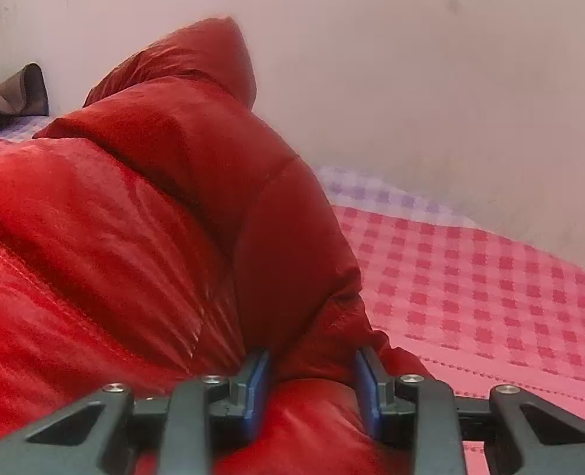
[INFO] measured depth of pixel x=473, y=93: 412 mm
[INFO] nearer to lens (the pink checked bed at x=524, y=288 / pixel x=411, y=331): pixel x=411, y=331
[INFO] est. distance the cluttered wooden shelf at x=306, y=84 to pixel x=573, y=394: no cluttered wooden shelf in view
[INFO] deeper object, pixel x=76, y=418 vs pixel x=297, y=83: pixel x=297, y=83
